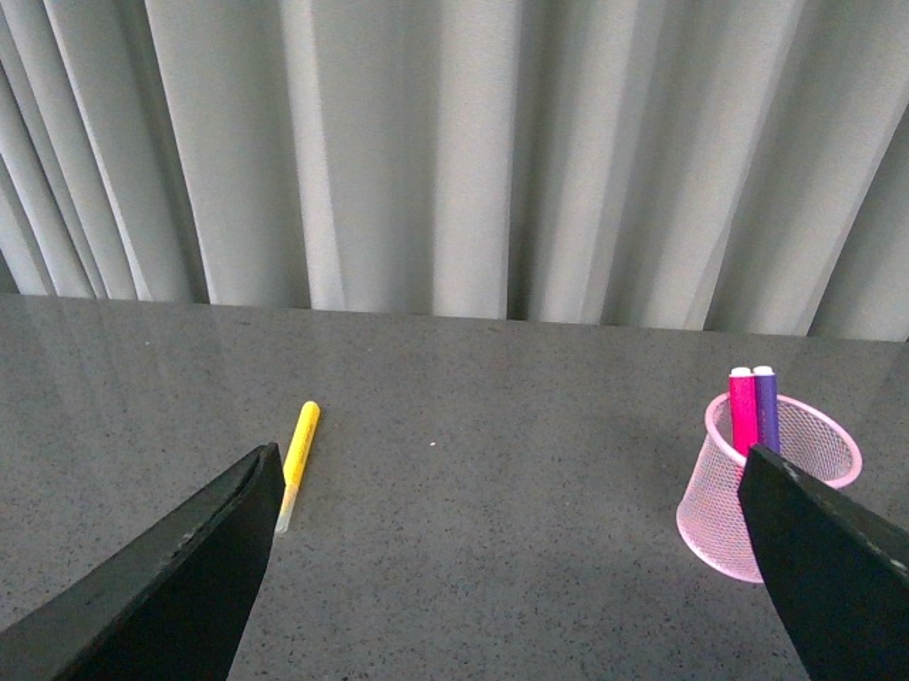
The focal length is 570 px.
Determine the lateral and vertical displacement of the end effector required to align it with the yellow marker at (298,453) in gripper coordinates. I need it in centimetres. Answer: Go 13.1 cm to the left and 22.5 cm down.
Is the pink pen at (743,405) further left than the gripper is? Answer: Nope
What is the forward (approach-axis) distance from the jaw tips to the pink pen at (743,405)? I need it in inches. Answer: Close to 8.3 in.
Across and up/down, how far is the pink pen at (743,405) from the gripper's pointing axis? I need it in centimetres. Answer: To line the gripper up with the pink pen at (743,405) in its own frame, it should move 17.2 cm to the right and 13.8 cm down.
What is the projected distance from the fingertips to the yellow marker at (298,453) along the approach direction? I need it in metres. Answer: 0.268 m from the fingertips.
